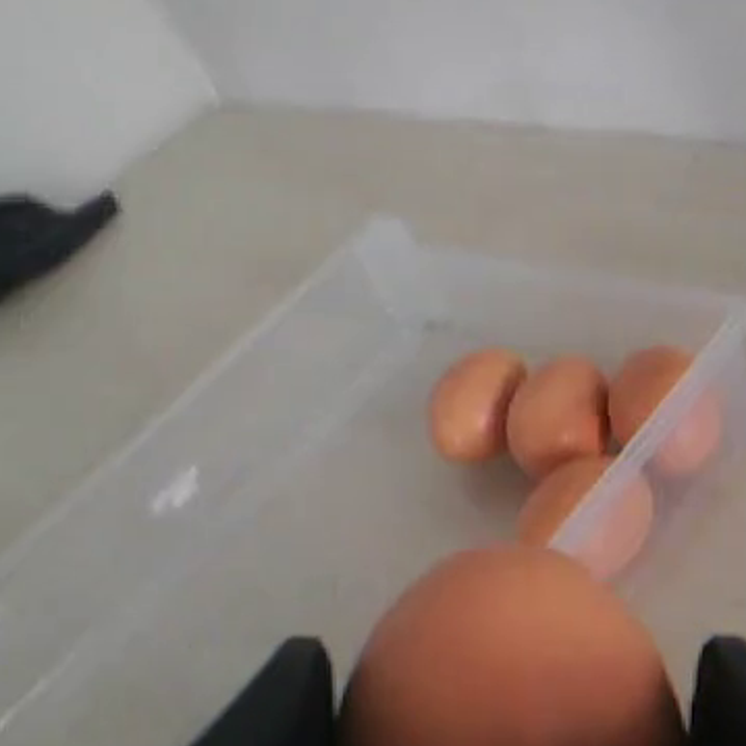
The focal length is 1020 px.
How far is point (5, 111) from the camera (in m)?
0.929
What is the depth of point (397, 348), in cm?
54.9
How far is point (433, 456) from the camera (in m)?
0.479
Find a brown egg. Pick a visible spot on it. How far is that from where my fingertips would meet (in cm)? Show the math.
Where the fingertips would meet: pixel (515, 711), depth: about 12.0 cm
Brown egg: pixel (557, 410), depth: about 39.6 cm
Ahead = object depth - fingertip depth = 39.6 - 12.0 = 27.6 cm
Right of the fingertips: about 1.5 cm
Down from the fingertips: about -4.3 cm
Distance = sqrt(ahead^2 + right^2 + down^2) = sqrt(27.6^2 + 1.5^2 + (-4.3)^2) = 28.0 cm
